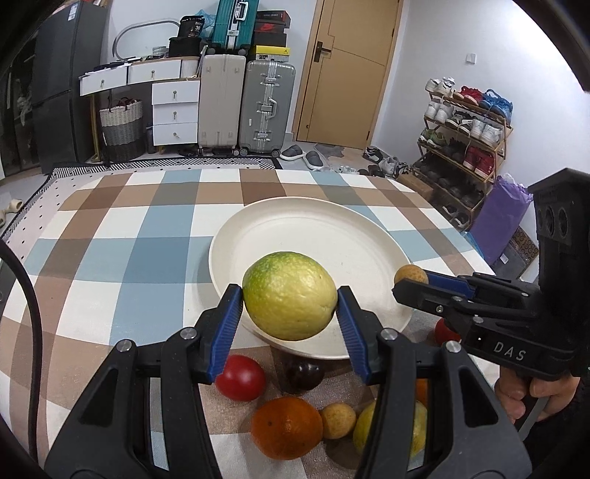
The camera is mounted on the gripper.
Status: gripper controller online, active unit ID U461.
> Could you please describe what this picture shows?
A black gripper holds a round yellow-green fruit above a table with a checked cloth, a pale plate and other fruit-like items, while suitcases, a door and a shoe rack stand in the background.
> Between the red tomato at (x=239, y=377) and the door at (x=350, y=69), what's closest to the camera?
The red tomato.
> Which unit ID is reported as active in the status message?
U461
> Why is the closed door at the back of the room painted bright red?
The door is not bright red; it is a tan, light brown colour.
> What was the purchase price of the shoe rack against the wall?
The price of the shoe rack cannot be determined from the photo.
